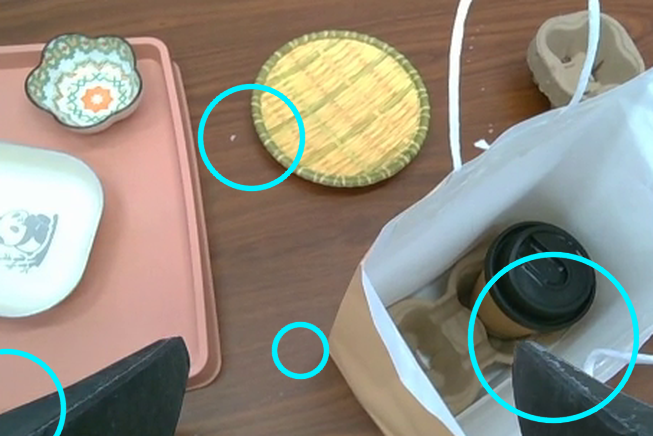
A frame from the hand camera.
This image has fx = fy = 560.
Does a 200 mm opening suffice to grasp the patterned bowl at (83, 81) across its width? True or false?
True.
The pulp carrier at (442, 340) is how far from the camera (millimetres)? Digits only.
485
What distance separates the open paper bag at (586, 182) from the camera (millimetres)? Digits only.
407
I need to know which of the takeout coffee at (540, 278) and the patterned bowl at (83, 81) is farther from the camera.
patterned bowl
